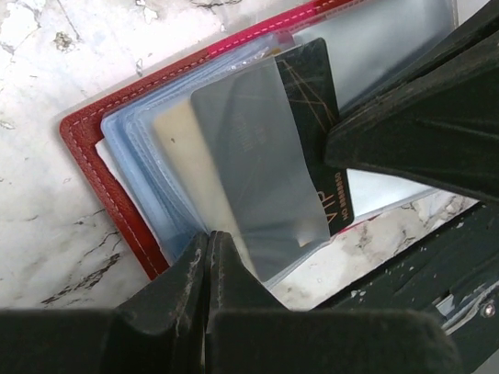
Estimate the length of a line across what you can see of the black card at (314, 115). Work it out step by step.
Real span: about 8.0 cm
Edge pixels: (299, 46), (340, 230)
Span in pixels = sqrt((340 - 299)^2 + (230 - 46)^2) = 189 px
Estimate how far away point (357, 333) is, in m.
0.03
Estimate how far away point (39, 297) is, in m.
0.14
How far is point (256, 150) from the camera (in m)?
0.15
